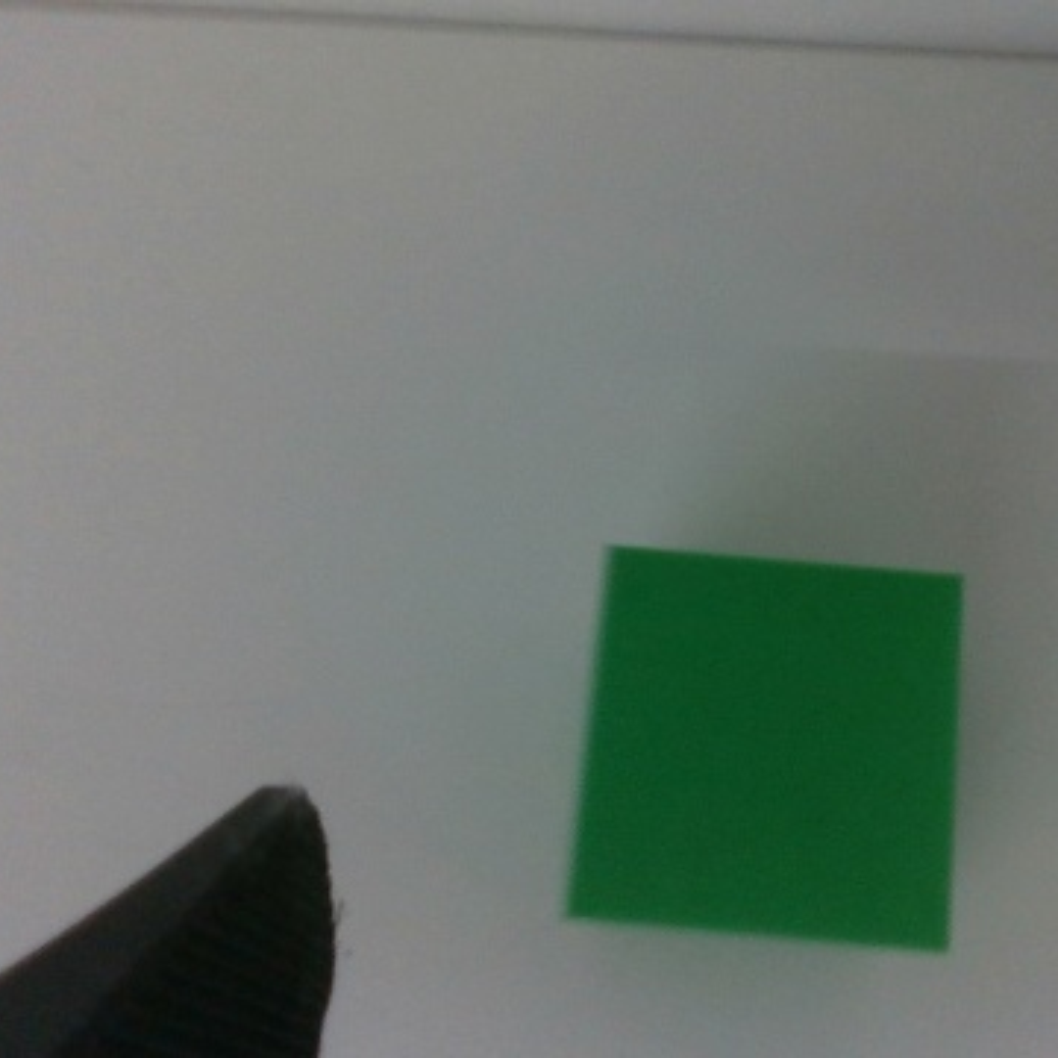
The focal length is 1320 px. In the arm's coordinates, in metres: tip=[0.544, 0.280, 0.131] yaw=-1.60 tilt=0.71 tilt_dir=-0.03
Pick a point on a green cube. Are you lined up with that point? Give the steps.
Green cube: pixel (771, 747)
Spot straight below the gripper: (706, 937)
Error right in the image ≈ 0.009 m
Error up in the image ≈ 0.024 m
Image right, in the arm's axes = (cos(yaw), sin(yaw)) = (cos(-1.60), sin(-1.60)) = (-0.029, -1.000)
Image up, in the arm's axes = (-sin(yaw), cos(yaw)) = (1.000, -0.029)
Move = error right × image right + error up × image up = 0.009 × (-0.029, -1.000) + 0.024 × (1.000, -0.029) = (0.024, -0.010) m
Goal = tip + move = (0.544, 0.280) + (0.024, -0.010) = (0.568, 0.270) m
Distance to move = √(0.024² + (-0.010)²) = 0.026 m
Lined up (within 0.02 m)? 0.026 ≥ 0.02, so no
